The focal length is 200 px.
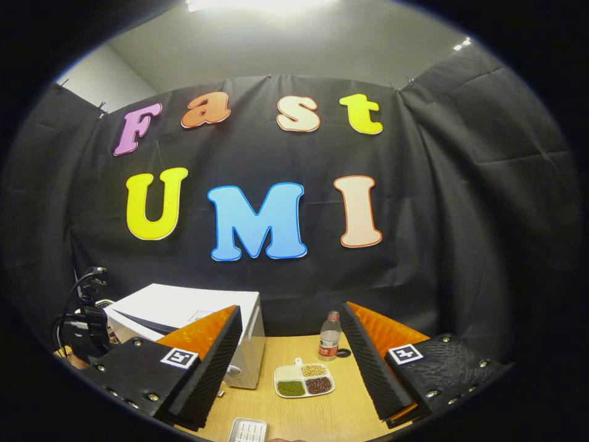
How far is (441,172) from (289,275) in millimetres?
756

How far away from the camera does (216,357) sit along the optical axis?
0.235 feet

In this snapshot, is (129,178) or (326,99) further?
(326,99)

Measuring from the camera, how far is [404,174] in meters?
0.698

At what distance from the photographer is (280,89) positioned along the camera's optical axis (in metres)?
0.703

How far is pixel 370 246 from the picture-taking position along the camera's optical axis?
687 millimetres

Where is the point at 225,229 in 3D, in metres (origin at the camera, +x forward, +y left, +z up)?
(0.651, 0.239, -0.035)

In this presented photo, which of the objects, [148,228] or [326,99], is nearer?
[148,228]

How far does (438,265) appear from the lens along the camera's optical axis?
620mm

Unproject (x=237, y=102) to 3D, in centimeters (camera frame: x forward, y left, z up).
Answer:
(66.8, 23.8, 57.5)

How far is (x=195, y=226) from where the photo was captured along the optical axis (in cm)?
63.9

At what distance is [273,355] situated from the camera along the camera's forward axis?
1.613ft

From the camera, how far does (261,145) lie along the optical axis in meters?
0.679

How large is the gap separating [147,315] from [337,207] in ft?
2.304

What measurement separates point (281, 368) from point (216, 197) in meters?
0.671

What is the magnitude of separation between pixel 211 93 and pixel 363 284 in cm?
113.1

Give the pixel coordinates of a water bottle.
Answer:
(329, 344)
